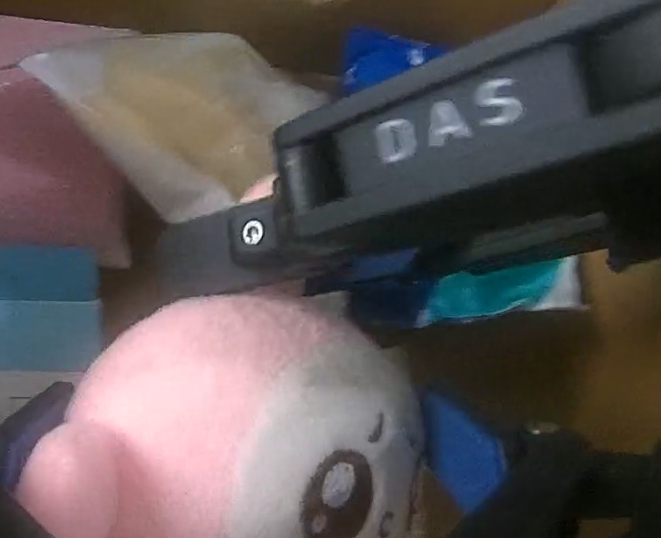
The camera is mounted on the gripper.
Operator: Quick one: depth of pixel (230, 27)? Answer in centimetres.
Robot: About 26.7 centimetres
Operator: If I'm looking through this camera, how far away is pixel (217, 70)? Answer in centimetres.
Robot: About 23.0 centimetres
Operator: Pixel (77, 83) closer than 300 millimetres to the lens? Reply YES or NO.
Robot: YES
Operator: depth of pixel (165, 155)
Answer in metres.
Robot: About 0.202 metres
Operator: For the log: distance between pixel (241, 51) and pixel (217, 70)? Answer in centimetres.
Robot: About 2.1 centimetres
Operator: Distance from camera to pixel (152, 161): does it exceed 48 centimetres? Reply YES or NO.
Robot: NO
